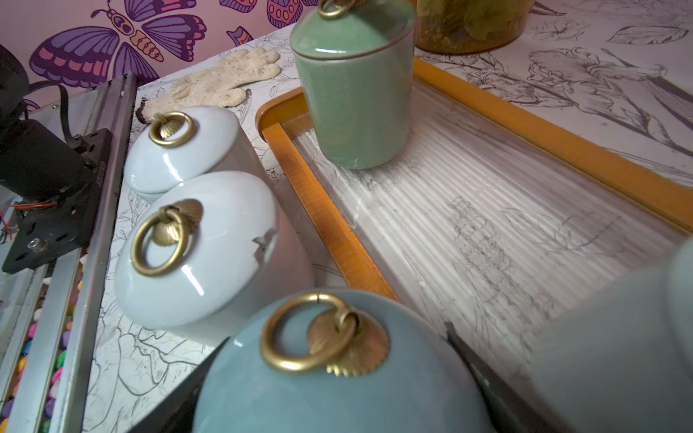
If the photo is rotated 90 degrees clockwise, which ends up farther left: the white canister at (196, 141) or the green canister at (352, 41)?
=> the white canister
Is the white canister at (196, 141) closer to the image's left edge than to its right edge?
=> yes
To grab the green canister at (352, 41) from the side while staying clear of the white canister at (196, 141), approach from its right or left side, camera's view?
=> right
